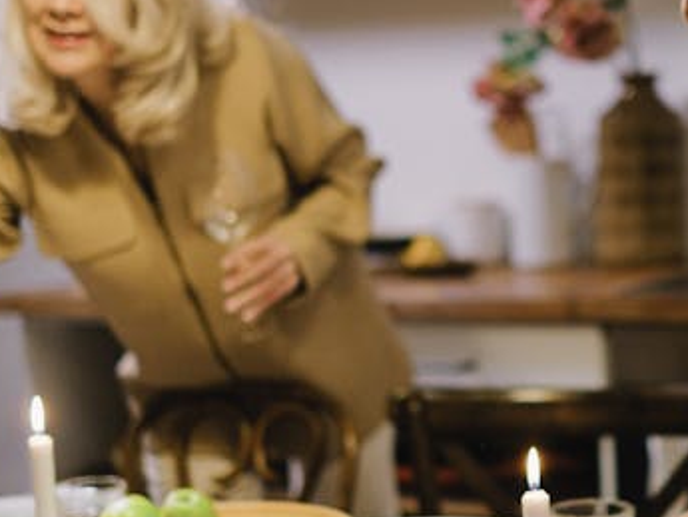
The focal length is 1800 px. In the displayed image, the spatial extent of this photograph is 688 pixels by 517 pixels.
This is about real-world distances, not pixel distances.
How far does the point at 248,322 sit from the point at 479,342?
3.06 feet

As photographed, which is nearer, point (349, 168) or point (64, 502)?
point (64, 502)

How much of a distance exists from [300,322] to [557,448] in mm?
701

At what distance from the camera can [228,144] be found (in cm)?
275

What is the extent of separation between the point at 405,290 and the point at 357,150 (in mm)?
823

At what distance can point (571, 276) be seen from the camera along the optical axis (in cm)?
376

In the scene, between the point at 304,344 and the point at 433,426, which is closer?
the point at 433,426

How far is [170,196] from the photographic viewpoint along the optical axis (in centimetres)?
276

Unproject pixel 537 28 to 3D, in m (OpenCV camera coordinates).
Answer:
(0.41, -0.49, 3.81)

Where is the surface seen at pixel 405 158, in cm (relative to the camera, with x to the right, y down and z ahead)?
(14, -23, 419)

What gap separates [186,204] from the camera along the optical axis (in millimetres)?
2764

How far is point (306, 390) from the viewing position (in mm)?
2665

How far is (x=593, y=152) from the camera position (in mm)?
3965

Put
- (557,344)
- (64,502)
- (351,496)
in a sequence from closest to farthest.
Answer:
(64,502), (351,496), (557,344)

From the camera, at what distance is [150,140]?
267 cm

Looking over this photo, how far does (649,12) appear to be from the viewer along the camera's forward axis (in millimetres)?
3869

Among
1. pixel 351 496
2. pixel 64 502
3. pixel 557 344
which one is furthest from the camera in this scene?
pixel 557 344

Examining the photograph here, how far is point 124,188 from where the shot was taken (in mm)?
2742

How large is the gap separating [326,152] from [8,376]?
2175 millimetres

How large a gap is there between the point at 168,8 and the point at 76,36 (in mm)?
148

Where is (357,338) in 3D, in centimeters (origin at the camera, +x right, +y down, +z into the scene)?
(2, 13, 286)

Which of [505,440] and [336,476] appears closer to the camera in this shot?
[505,440]

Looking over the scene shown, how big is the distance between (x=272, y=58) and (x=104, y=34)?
326 mm
